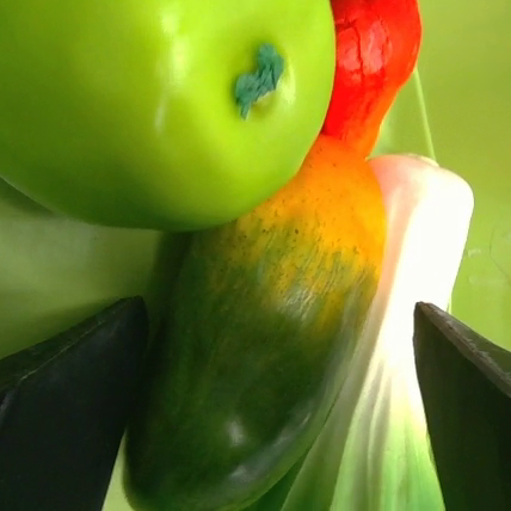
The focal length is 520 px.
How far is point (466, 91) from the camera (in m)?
0.237
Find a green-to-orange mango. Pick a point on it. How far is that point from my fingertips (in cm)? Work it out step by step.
Where the fingertips would meet: at (277, 312), depth ≈ 14.8 cm
Green-to-orange mango: at (272, 293), depth ≈ 12.3 cm
Ahead = object depth − fingertip depth = 12.3 − 14.8 = -2.5 cm
Right of the fingertips ≈ 0.0 cm
Down from the fingertips ≈ -0.9 cm
Straight-line distance = √(ahead² + right² + down²) = √((-2.5)² + 0.0² + (-0.9)²) = 2.7 cm
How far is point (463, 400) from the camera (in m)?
0.104
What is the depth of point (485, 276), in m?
0.232
